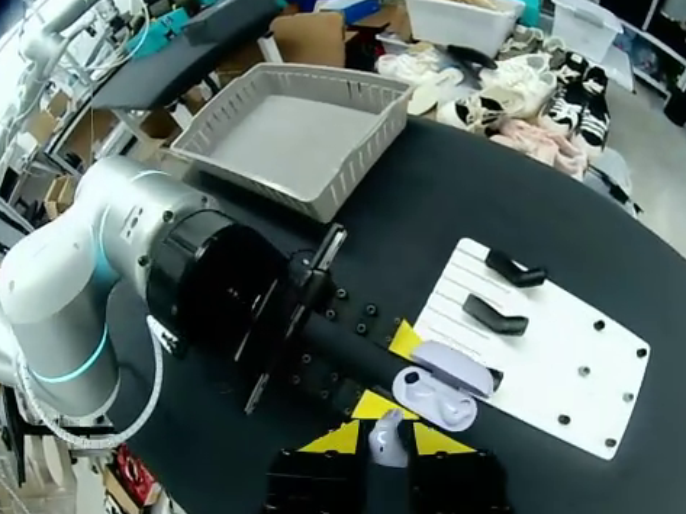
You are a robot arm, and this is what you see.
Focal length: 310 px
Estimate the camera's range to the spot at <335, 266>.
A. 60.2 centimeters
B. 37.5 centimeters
B
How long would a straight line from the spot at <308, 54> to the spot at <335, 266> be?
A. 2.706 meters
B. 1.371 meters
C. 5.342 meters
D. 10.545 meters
B
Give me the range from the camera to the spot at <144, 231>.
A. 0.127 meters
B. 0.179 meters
B
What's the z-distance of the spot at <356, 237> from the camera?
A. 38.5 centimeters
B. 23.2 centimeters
A
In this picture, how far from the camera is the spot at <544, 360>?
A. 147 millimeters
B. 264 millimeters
B
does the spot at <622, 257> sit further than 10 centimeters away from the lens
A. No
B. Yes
B
